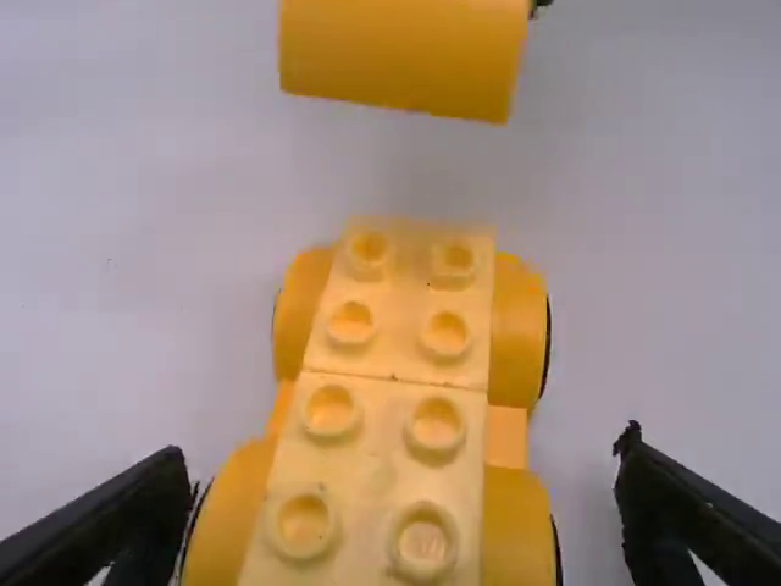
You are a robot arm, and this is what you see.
Q1. What's the distance from the claw tips to the wheeled chassis @ x=398, y=380? Report lengths in inches.
A1. 1.0 inches.

